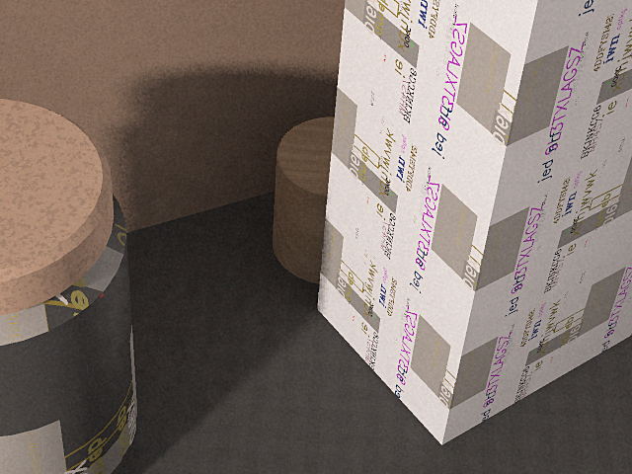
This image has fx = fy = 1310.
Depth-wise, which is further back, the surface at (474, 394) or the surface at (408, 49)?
the surface at (474, 394)
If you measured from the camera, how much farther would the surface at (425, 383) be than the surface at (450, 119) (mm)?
approximately 64 millimetres
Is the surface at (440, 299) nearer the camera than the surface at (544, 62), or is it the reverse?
the surface at (544, 62)
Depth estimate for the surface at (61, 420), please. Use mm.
approximately 335 millimetres
